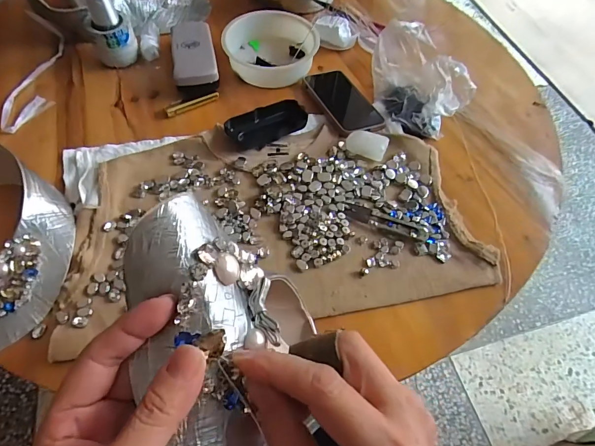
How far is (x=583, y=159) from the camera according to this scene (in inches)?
57.30

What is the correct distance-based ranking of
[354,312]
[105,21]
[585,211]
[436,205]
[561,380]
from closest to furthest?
1. [354,312]
2. [436,205]
3. [105,21]
4. [561,380]
5. [585,211]

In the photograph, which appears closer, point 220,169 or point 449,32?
point 220,169

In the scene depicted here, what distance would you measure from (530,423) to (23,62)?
1359 millimetres

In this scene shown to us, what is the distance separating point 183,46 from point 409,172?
381 mm

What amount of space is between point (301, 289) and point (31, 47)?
588 mm

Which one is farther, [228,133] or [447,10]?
[447,10]

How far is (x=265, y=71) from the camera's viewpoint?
56.5cm

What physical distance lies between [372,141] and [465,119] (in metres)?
0.17

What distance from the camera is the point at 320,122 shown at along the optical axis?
52.9 cm

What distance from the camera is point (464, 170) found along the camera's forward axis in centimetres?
50.8

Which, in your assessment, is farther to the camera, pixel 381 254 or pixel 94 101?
pixel 94 101

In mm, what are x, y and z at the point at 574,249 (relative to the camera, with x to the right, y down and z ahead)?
(938, 91, 1261)

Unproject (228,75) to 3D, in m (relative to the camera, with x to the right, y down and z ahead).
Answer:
(-0.108, -0.230, 0.580)

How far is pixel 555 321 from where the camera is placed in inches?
45.12

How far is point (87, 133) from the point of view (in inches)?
20.01

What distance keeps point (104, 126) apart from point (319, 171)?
0.31 metres

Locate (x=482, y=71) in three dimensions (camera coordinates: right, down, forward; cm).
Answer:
(32.6, -26.7, 65.6)

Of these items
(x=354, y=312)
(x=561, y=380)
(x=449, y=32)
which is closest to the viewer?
(x=354, y=312)

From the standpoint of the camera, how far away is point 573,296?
1.18m

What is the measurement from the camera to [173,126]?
1.733 ft

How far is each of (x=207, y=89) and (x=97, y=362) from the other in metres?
0.45

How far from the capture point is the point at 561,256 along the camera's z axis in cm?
125.4
